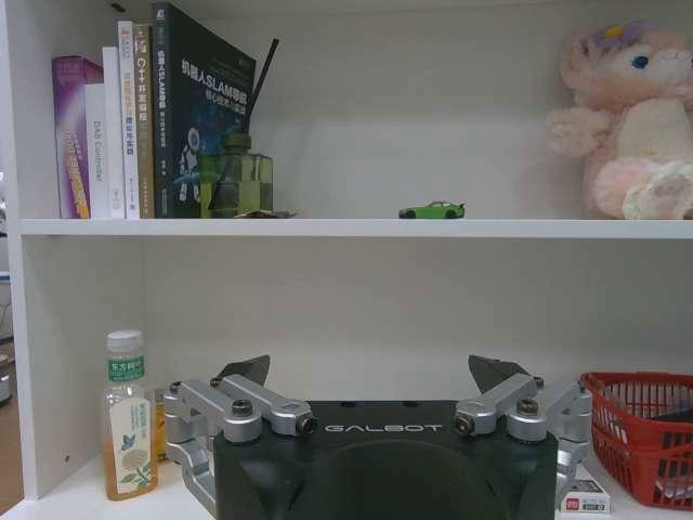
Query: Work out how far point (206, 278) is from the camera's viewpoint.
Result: About 72.5 cm.
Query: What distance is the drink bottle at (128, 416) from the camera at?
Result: About 51.7 cm.
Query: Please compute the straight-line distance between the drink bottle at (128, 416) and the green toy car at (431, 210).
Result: About 44.9 cm.
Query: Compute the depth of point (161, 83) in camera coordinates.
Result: About 51.2 cm.
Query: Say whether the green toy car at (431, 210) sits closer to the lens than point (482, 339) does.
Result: Yes.
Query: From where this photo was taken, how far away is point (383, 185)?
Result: About 67.6 cm.
